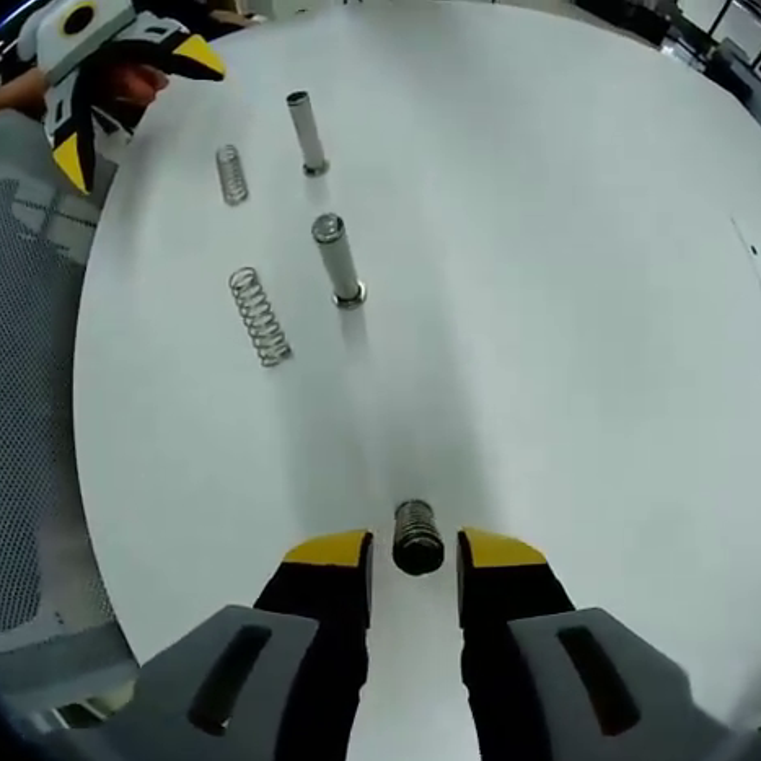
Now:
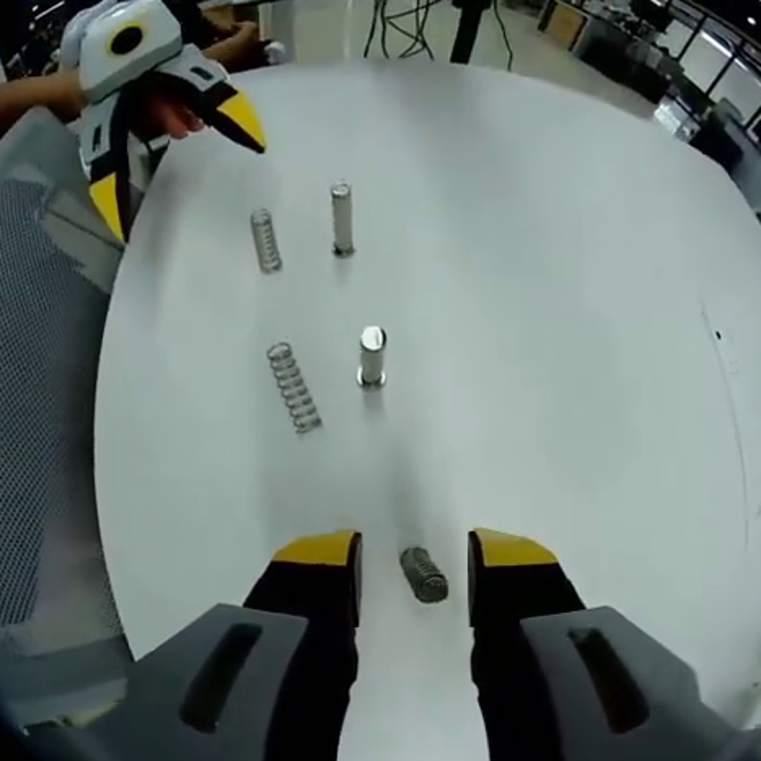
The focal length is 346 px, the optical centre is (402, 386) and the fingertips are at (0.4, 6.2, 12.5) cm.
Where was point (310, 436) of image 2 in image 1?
[279, 369]
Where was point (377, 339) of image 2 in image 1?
[332, 228]
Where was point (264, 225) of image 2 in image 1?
[232, 161]
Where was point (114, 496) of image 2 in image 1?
[99, 479]
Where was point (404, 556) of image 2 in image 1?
[400, 511]
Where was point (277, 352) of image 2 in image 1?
[240, 279]
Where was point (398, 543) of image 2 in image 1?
[391, 497]
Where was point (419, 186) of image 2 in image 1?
[401, 104]
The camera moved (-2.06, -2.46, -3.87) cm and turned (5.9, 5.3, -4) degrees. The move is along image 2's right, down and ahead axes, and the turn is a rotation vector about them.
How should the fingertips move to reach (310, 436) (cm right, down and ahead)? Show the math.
Match in image 1: (279, 369)
Lens distortion: small
With the camera's turn undone = (279, 369) rotated by (-5.9, -5.3, 4) degrees = (242, 395)
Shift in x = 242 - 310 = -68 px
Pixels from centre = 242 - 402 = -160 px
Depth = (focal length * move right - pixels from centre * move ahead) / shift = (346 * (-2.06) - (-160) * (-3.87)) / (-68) = (-712.76 - 619.2) / (-68) = -1331.96 / (-68) = 19.6 cm
Right of the camera ~ -5.4 cm
Down from the camera ~ 3.0 cm
Offset = (right, down, depth) - fingertips = (-5.4, 3.0, 19.6) - (0.4, 6.2, 12.5) = (-5.8, -3.2, 7.1) cm
Between the fingers? no
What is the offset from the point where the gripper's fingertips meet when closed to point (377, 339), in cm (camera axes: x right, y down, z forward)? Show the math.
Match in image 1: (332, 228)
Lens distortion: too large to triangulate
Depth ~ 15.2 cm
Right of the camera = (x - centre x) * depth / focal length = (377 - 402) * 15.2 / 346 = -1.1 cm
Down from the camera = (y - centre y) * depth / focal length = (339 - 386) * 15.2 / 346 = -2.1 cm
Offset = (right, down, depth) - fingertips = (-1.1, -2.1, 15.2) - (0.4, 6.2, 12.5) = (-1.5, -8.3, 2.7) cm
Between the fingers? no
